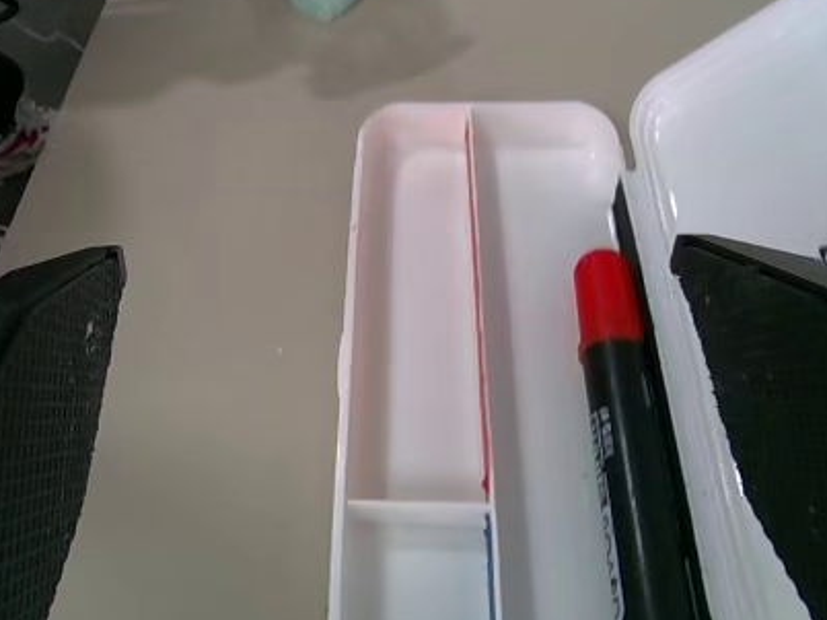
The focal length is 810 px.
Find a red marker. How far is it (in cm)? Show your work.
Pixel: (638, 507)
Endpoints: (597, 481), (668, 469)
Size in the image = √((668 - 597)² + (481 - 469)²) = 72 px
Real size ≈ 1.7 cm
Distance = focal length × real size / size in the image = 810 × 1.7 / 72 = 19.1 cm
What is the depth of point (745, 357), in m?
0.087
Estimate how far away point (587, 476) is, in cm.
21.2
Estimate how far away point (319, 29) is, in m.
0.330
